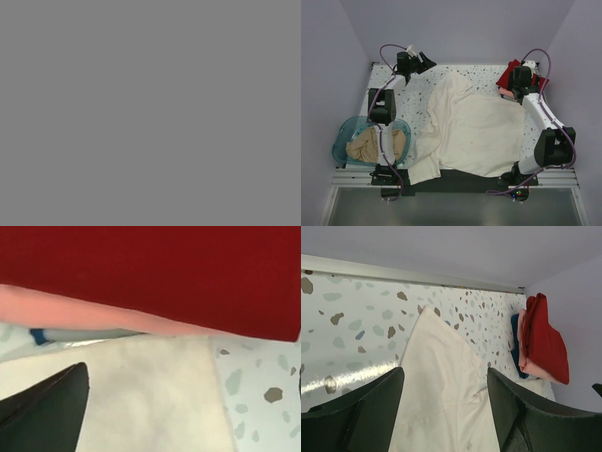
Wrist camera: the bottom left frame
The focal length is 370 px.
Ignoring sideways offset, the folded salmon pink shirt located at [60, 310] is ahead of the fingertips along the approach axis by 0.094m.
